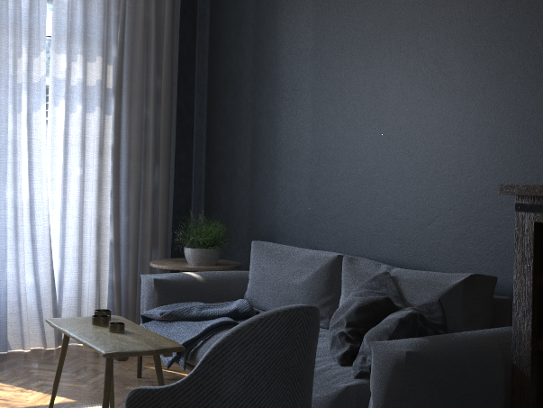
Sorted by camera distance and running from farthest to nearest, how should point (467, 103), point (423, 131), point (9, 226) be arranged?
point (9, 226) → point (423, 131) → point (467, 103)

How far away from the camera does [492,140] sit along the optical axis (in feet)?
11.8

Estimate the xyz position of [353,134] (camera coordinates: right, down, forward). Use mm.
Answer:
(456, -387, 4440)

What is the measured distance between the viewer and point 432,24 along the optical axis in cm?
391

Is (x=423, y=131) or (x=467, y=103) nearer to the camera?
(x=467, y=103)

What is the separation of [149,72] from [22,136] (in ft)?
3.38

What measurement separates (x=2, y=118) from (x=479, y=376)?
3511 millimetres

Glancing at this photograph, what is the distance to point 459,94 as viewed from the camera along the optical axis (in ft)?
12.3

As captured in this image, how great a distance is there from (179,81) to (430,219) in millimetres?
2755

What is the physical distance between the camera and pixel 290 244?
497 cm

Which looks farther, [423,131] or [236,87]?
[236,87]

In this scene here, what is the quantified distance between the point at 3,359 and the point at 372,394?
293 centimetres

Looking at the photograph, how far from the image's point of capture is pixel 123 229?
5644 mm

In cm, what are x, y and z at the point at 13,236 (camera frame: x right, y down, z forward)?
(-168, 21, 520)

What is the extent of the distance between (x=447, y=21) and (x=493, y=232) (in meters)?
1.04

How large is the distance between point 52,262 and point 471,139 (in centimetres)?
300

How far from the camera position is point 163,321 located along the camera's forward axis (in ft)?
14.1

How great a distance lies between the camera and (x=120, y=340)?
3003 mm

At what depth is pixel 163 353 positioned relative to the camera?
9.45 feet

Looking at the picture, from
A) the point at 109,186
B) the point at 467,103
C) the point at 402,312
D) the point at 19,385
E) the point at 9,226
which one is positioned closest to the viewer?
the point at 402,312

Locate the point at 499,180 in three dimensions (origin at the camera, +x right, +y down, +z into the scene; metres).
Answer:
(1.01, -0.10, 3.55)

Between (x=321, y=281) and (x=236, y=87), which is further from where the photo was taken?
(x=236, y=87)

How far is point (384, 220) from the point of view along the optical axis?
13.8 ft
